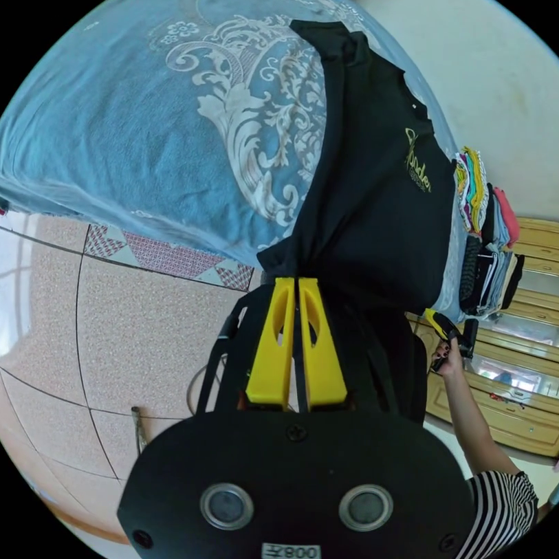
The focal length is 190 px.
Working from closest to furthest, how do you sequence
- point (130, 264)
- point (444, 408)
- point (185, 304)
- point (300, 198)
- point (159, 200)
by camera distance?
point (159, 200) → point (300, 198) → point (130, 264) → point (185, 304) → point (444, 408)

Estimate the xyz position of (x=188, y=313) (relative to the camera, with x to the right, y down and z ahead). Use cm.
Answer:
(-41.2, 14.9, 80.9)

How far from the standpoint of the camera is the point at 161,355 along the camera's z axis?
761mm

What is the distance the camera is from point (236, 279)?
89.1 centimetres

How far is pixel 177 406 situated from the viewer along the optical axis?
815mm

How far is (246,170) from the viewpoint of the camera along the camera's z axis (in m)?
0.188

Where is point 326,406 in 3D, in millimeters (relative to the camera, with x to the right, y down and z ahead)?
(16, 45, 58)

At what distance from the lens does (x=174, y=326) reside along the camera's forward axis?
78.4 centimetres

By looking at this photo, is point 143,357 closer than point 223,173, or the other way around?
point 223,173

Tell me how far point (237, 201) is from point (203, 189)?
38 mm

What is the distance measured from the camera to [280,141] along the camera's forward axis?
7.93 inches

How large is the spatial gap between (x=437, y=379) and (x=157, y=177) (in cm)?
228.2

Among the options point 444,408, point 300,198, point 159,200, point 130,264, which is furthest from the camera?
point 444,408

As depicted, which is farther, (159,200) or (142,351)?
(142,351)

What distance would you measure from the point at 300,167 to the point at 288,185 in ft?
0.110

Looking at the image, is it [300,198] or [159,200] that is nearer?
[159,200]

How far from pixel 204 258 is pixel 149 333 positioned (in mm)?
411

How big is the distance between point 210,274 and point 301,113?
0.738 m

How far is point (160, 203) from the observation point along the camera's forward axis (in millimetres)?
174

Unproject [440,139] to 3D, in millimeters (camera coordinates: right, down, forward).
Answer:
(704, -651, 536)

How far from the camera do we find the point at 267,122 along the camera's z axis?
0.623 ft

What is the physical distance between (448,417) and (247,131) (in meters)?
2.431

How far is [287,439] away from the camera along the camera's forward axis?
43 mm
